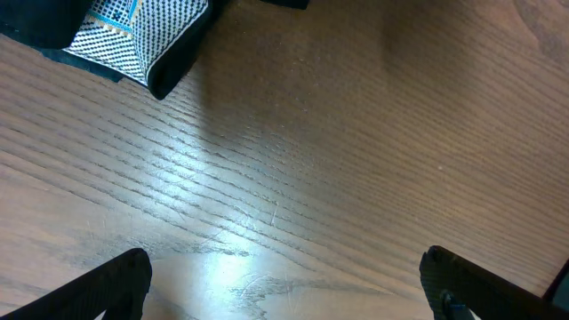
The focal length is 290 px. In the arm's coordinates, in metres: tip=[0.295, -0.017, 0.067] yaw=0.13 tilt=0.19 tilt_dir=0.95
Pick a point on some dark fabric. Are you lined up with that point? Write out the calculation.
Dark fabric: pixel (40, 22)
Where the gripper would land: (267, 176)
Gap right in the picture ≈ -0.075 m
Gap up in the picture ≈ 0.075 m
Picture right, in the arm's axes = (cos(yaw), sin(yaw)) = (cos(0.13), sin(0.13)) = (0.992, 0.130)
Picture up, in the arm's axes = (-sin(yaw), cos(yaw)) = (-0.130, 0.992)
Move = gap right · picture right + gap up · picture up = -0.075 · (0.992, 0.130) + 0.075 · (-0.130, 0.992) = (-0.084, 0.065) m
New position = tip + move = (0.295, -0.017) + (-0.084, 0.065) = (0.211, 0.048) m
Length of the move = √((-0.084)² + 0.065²) = 0.106 m
Lined up (within 0.02 m)? 0.106 ≥ 0.02, so no
